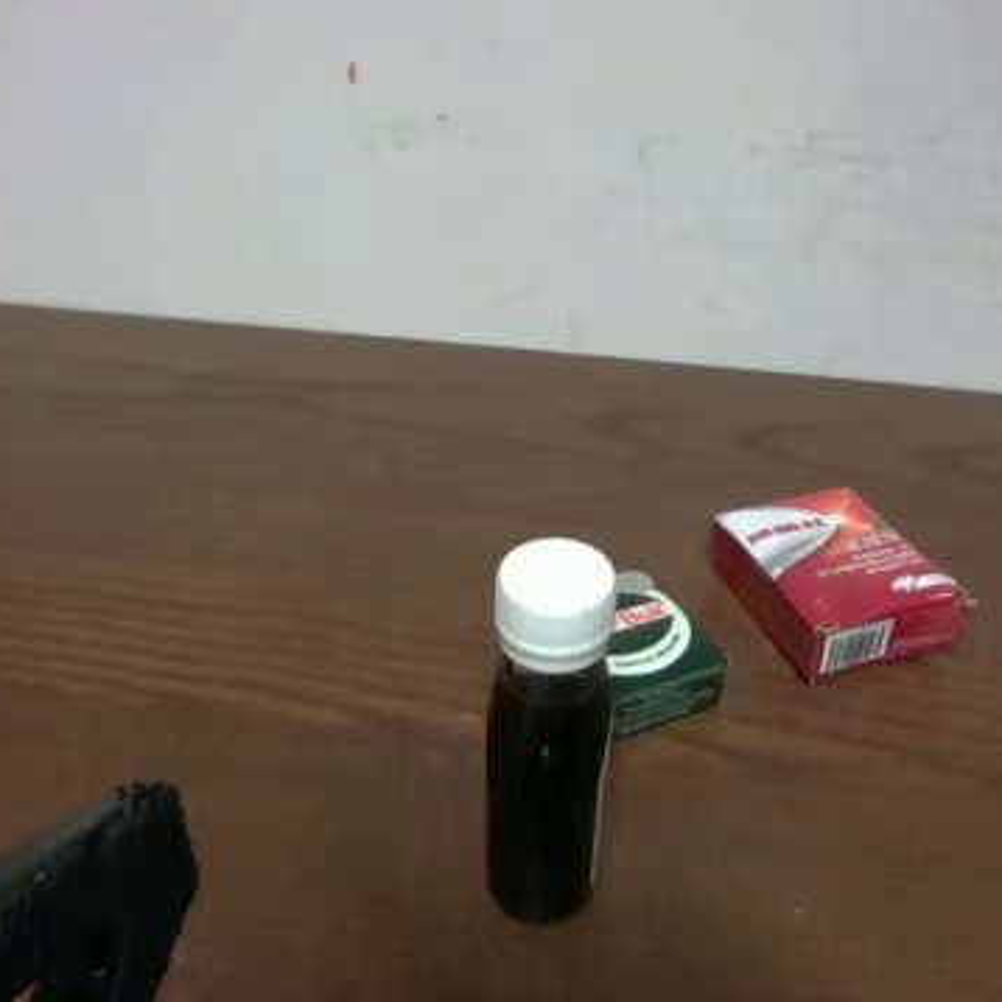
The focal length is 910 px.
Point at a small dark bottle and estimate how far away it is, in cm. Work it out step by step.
Location: (552, 734)
Edge pixels: (489, 726), (611, 734)
Size in pixels = √((611 - 489)² + (734 - 726)²) = 122 px
True size ≈ 3.1 cm
Distance from the camera = focal length · true size / size in pixels = 910 · 3.1 / 122 = 23.1 cm
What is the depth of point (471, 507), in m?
0.45
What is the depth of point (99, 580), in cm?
38.2
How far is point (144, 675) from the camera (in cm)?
33.7
